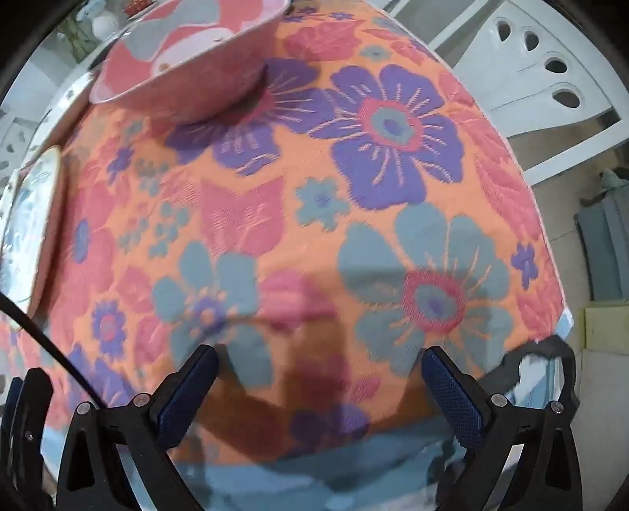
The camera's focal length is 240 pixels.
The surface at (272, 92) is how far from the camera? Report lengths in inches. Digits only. 4.3
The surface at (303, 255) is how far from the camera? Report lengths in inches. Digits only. 4.0
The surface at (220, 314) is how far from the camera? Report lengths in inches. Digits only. 4.0
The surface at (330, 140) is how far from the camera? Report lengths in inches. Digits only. 4.1
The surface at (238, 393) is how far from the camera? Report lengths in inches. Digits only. 3.8
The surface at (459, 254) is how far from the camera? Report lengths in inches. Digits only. 3.9
